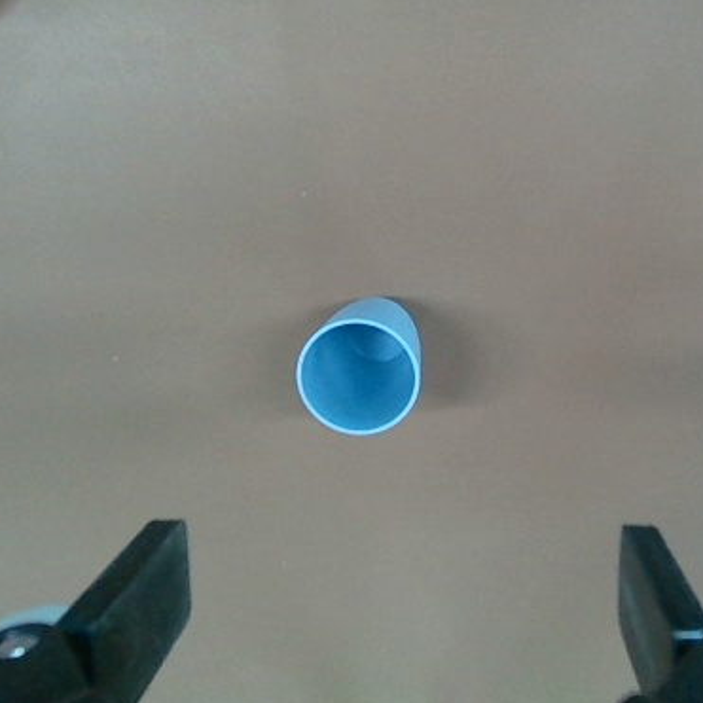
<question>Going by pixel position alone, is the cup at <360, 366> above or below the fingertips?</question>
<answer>Above.</answer>
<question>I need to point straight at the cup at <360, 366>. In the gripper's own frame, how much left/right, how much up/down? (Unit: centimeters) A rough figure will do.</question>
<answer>left by 6 / down by 6</answer>
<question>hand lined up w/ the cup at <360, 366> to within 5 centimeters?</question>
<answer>No.</answer>
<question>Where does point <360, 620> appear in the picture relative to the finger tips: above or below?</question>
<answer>Below.</answer>
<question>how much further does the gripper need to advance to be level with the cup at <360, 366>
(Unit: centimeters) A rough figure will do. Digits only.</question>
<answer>40</answer>
